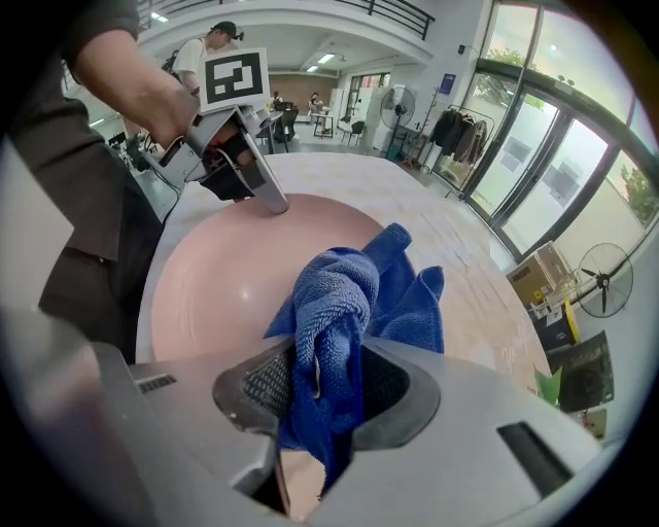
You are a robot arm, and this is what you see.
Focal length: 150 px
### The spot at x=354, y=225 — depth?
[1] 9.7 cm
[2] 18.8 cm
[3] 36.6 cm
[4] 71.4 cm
2

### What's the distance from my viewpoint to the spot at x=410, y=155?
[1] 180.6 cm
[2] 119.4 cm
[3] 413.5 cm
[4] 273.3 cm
4

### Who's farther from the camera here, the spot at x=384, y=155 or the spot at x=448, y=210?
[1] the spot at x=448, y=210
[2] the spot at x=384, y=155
2

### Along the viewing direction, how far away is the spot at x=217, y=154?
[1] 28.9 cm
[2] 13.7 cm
2

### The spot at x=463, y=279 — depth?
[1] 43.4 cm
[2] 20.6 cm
2

